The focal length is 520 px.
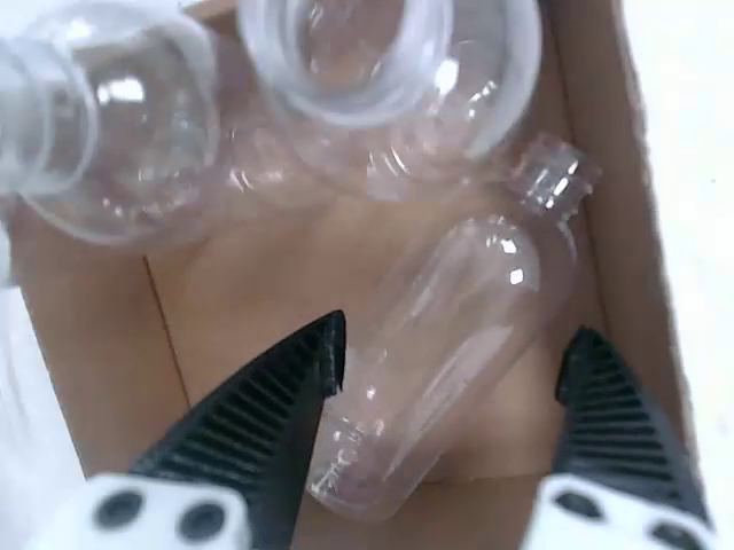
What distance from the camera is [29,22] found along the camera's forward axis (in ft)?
0.611

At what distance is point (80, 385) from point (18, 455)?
0.341ft

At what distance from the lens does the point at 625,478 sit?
0.267 feet

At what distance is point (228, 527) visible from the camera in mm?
73

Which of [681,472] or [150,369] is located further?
[150,369]

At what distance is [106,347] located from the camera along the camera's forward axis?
16.3cm

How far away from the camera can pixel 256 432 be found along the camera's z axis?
0.313ft

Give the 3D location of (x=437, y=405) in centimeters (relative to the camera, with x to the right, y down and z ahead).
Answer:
(2.0, 4.3, 17.1)

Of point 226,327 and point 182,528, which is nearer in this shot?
point 182,528

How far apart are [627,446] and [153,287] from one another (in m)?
0.162

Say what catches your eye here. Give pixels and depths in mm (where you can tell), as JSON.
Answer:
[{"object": "brown cardboard box", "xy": [116, 379], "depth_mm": 163}, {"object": "uncapped clear plastic bottle", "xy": [470, 298]}]

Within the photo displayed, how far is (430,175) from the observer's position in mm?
163

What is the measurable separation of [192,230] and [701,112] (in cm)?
16.5

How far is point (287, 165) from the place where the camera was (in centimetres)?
17.2

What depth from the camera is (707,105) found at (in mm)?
149

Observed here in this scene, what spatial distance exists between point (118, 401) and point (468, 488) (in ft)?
0.382

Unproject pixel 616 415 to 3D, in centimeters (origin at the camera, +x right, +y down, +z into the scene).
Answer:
(4.4, 2.6, 9.5)
